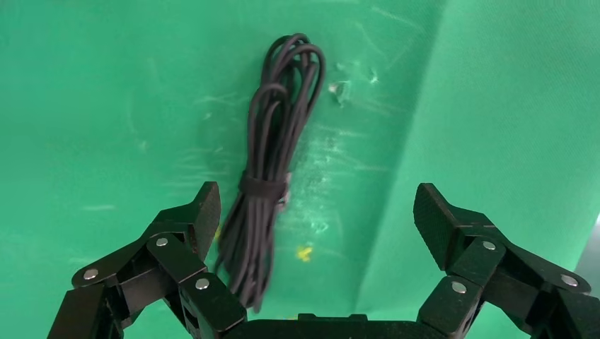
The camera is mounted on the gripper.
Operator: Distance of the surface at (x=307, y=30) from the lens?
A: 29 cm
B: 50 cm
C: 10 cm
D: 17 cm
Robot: D: 17 cm
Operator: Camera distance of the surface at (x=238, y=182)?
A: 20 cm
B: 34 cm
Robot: A: 20 cm
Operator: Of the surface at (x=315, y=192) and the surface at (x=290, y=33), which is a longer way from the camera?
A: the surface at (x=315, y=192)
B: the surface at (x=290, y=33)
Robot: A: the surface at (x=315, y=192)
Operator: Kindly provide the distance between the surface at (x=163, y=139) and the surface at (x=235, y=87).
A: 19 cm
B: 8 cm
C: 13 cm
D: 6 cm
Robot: D: 6 cm
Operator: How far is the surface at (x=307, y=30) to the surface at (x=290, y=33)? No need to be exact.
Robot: 1 cm
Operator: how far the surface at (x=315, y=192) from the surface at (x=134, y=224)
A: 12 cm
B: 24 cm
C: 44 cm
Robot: A: 12 cm
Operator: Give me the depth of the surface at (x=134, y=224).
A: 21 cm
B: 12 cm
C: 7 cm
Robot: A: 21 cm
